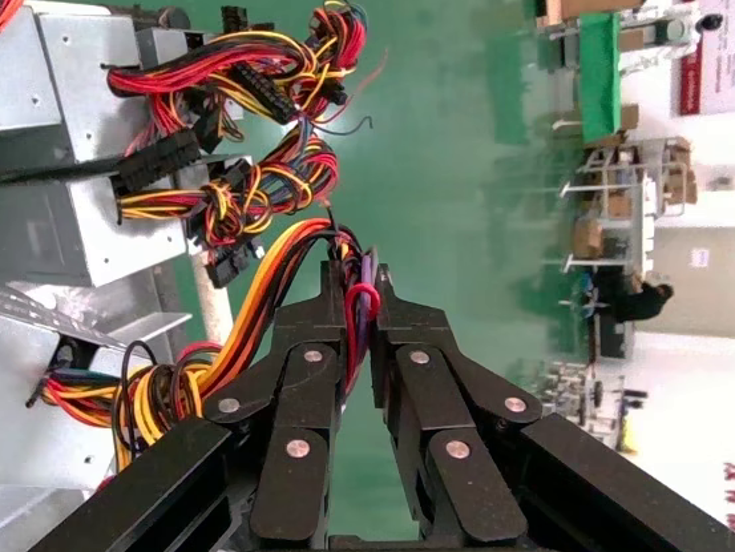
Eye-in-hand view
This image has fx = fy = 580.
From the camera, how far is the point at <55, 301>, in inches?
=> Around 17.9 in.
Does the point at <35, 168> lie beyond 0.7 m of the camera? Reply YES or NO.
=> NO.
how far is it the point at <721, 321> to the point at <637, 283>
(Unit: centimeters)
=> Around 97.6 cm.
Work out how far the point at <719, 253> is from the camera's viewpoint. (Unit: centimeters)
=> Around 553.4 cm.
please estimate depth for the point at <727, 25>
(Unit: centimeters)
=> Around 519.5 cm.
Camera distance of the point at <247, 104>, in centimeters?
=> Around 38.0 cm.
